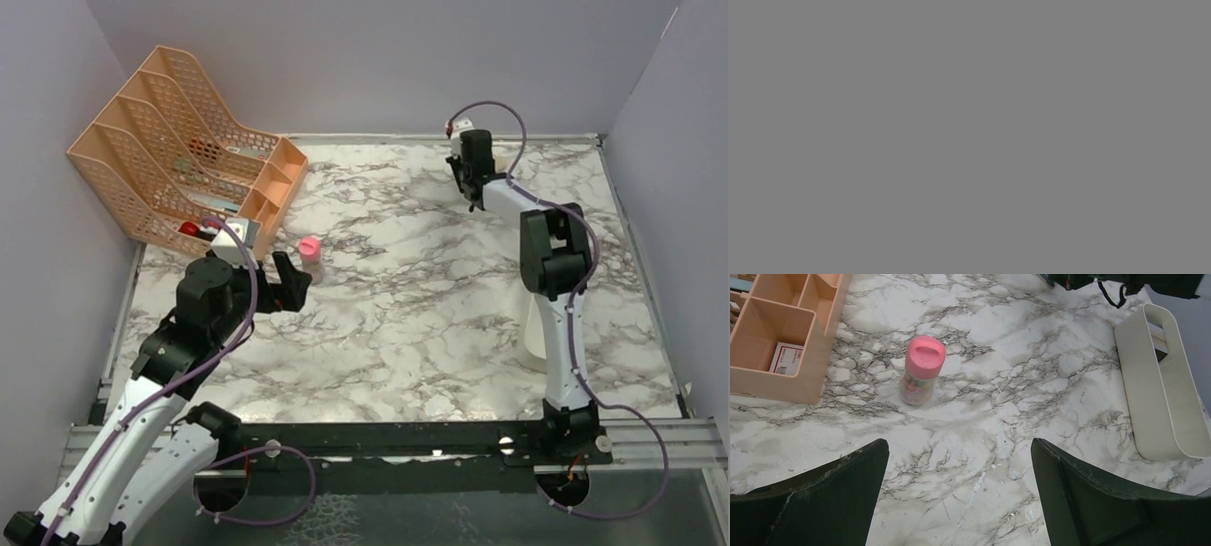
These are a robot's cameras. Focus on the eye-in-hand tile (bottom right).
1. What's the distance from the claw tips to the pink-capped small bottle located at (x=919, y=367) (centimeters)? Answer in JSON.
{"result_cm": 14.0}
